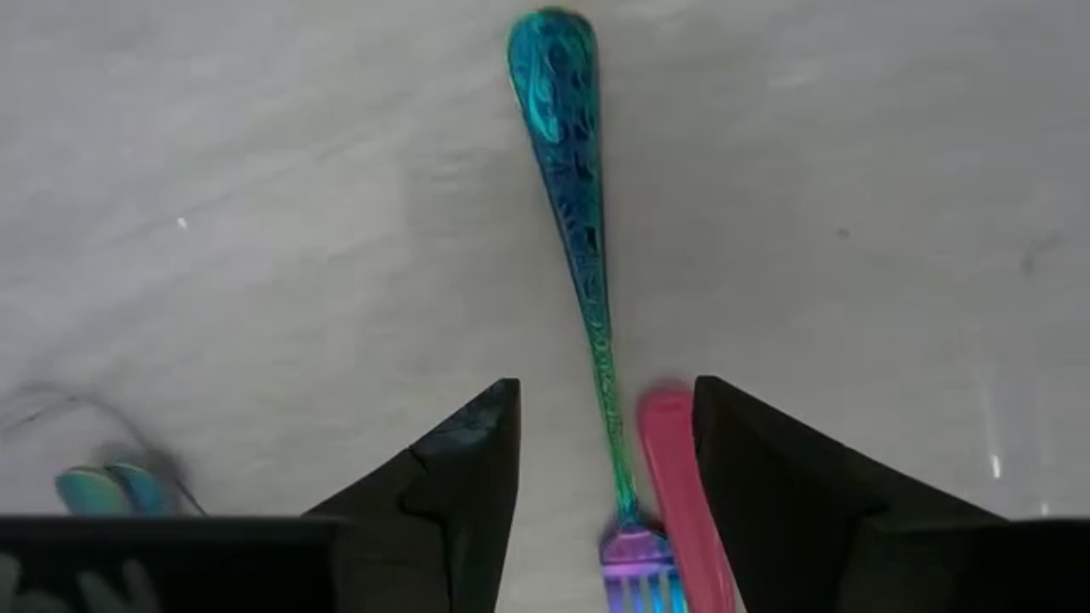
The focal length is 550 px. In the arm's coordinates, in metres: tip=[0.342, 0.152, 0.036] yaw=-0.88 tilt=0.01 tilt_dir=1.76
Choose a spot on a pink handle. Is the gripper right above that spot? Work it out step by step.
Pink handle: at (668, 401)
Going straight down, the gripper lands at: (590, 340)
Gap right in the picture ≈ 0.021 m
Gap up in the picture ≈ -0.016 m
Picture right, in the arm's axes = (cos(yaw), sin(yaw)) = (cos(-0.88), sin(-0.88)) = (0.637, -0.771)
Picture up, in the arm's axes = (-sin(yaw), cos(yaw)) = (0.771, 0.637)
Move = gap right * picture right + gap up * picture up = 0.021 * (0.637, -0.771) + (-0.016) * (0.771, 0.637) = (0.001, -0.026) m
New position = tip + move = (0.342, 0.152) + (0.001, -0.026) = (0.343, 0.126) m
Distance to move = sqrt(0.001^2 + (-0.026)^2) = 0.026 m
Lined up (within 0.02 m)? 0.026 >= 0.02, so no
